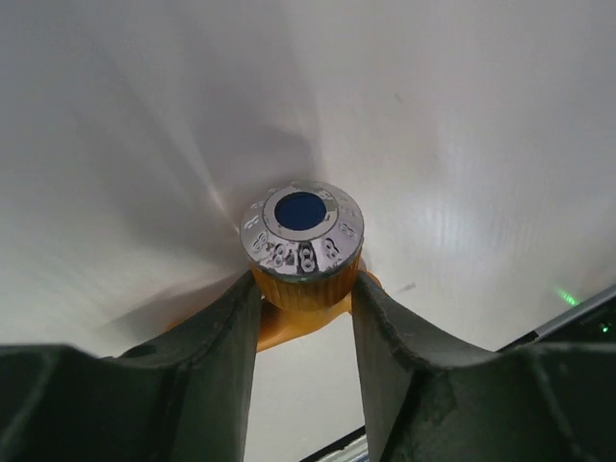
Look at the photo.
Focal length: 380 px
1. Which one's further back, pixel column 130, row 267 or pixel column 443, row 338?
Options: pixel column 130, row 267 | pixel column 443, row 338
pixel column 130, row 267
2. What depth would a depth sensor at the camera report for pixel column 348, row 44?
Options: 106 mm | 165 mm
106 mm
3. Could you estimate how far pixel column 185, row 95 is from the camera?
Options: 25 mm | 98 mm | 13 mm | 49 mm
98 mm
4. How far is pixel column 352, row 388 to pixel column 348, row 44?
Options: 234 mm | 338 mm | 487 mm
234 mm
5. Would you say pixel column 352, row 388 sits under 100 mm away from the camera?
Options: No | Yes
No
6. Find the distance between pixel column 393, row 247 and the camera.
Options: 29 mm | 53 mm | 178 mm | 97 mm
178 mm
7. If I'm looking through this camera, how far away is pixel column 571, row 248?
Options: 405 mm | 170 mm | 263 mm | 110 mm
263 mm
